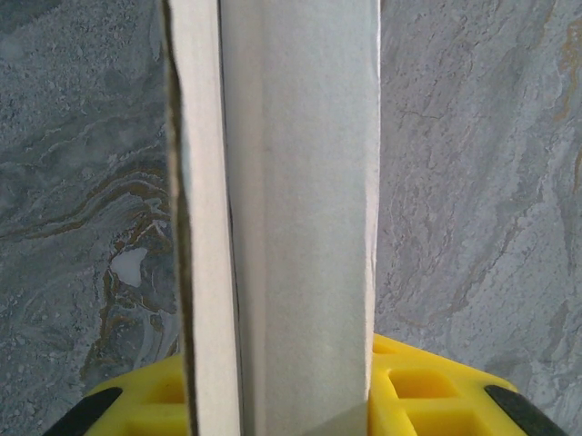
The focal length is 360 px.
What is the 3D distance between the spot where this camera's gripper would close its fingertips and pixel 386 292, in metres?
0.11

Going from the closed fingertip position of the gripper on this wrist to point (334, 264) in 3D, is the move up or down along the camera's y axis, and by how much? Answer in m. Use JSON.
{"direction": "up", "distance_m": 0.028}

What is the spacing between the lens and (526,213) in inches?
7.66

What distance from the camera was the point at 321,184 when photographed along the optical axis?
57mm

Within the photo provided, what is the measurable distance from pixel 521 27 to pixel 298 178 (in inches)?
7.96

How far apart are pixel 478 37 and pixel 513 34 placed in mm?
19

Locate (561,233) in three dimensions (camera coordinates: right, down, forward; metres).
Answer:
(0.148, 0.009, 0.196)

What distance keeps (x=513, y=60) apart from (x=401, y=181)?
0.09 m

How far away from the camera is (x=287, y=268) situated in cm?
5.8

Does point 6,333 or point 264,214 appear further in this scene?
point 6,333

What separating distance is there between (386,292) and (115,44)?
19.5cm

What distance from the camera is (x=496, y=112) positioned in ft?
0.63

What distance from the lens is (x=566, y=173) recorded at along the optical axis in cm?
19.4

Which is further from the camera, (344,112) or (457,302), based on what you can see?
(457,302)

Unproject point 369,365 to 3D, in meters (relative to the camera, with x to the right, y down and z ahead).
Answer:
(0.013, 0.025, 0.060)

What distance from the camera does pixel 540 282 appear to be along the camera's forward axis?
7.77 inches

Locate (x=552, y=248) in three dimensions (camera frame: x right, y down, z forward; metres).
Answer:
(0.143, 0.017, 0.196)

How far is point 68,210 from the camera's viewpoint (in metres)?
0.19

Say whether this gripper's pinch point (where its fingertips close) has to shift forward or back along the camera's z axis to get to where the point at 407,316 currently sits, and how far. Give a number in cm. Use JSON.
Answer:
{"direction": "forward", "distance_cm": 10.3}

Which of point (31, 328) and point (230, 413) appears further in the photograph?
point (31, 328)

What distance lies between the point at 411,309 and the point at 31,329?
0.21 meters

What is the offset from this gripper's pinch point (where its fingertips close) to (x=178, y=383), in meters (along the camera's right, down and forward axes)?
(-0.025, -0.002, -0.022)

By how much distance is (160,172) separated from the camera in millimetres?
188

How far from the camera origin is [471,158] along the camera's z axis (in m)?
0.19

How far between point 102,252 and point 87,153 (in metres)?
0.05
